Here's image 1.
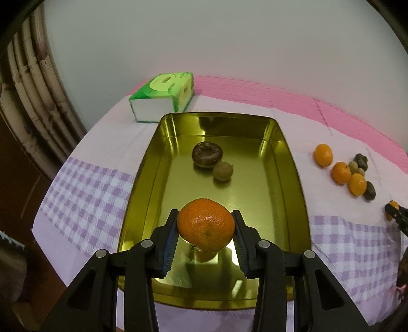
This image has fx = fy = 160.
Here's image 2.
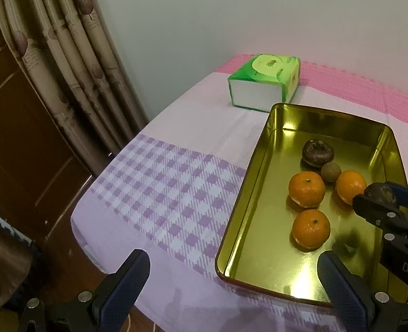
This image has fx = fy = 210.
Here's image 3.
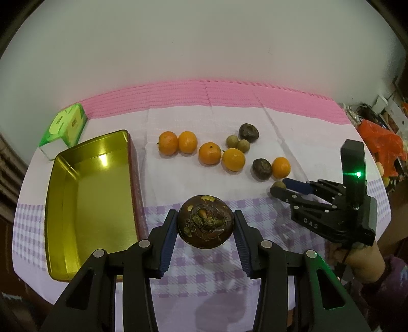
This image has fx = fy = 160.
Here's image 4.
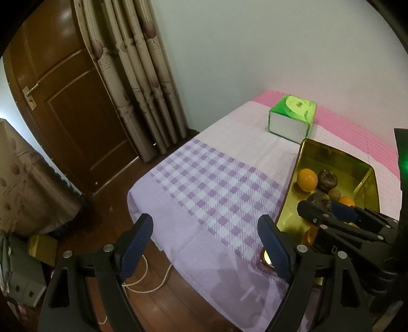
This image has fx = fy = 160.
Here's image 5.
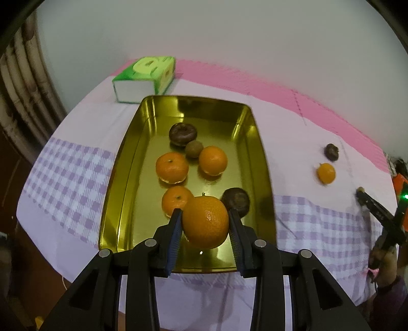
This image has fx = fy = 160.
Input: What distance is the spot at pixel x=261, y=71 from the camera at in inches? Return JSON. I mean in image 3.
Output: {"result_in": 16.5}
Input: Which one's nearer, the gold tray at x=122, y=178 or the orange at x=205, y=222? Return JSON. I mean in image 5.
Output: {"result": "orange"}
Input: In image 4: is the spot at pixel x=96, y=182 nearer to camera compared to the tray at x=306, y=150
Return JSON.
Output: {"result": false}
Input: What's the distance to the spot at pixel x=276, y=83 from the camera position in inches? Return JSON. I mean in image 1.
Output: {"result_in": 15.1}
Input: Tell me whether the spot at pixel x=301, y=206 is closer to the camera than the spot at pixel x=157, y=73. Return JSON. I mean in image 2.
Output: {"result": true}
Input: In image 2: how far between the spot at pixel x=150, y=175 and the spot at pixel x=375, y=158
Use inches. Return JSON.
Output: {"result_in": 13.2}
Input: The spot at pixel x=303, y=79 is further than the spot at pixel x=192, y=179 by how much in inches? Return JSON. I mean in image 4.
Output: {"result_in": 3.4}
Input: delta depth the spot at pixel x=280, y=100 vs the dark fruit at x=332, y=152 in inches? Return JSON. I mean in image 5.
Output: {"result_in": 3.6}
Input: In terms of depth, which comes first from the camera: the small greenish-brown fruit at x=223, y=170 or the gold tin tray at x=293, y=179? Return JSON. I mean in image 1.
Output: {"result": "gold tin tray"}
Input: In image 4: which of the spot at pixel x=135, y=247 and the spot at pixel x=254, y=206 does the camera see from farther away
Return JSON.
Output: {"result": "spot at pixel x=254, y=206"}
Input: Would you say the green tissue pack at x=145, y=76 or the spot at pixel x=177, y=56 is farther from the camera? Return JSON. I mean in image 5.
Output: {"result": "spot at pixel x=177, y=56"}
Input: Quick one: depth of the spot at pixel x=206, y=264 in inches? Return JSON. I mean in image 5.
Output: {"result_in": 6.3}
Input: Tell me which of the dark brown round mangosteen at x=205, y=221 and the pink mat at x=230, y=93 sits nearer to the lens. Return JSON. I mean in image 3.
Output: {"result": "dark brown round mangosteen"}
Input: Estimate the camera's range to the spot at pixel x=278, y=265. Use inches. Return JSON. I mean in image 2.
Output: {"result_in": 7.2}
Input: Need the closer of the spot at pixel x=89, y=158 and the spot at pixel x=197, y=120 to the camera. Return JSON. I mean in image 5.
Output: {"result": "spot at pixel x=89, y=158"}
